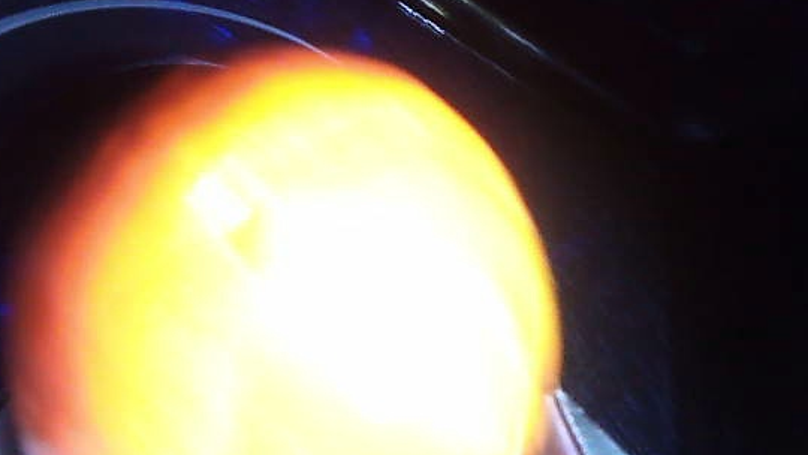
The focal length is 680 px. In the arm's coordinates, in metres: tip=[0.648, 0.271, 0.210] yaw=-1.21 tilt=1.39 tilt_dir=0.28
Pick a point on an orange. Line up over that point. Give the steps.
Orange: at (285, 292)
Spot straight below the gripper: (281, 398)
Error right in the picture ≈ -0.007 m
Error up in the picture ≈ 0.003 m
Picture right, in the arm's axes = (cos(yaw), sin(yaw)) = (cos(-1.21), sin(-1.21)) = (0.353, -0.936)
Picture up, in the arm's axes = (-sin(yaw), cos(yaw)) = (0.936, 0.353)
Move = error right * picture right + error up * picture up = -0.007 * (0.353, -0.936) + 0.003 * (0.936, 0.353) = (0.000, 0.008) m
Target = tip + move = (0.648, 0.271) + (0.000, 0.008) = (0.648, 0.279) m
Distance to move = sqrt(0.000^2 + 0.008^2) = 0.008 m
Lined up before the move (within 0.02 m)? 0.008 < 0.02, so yes
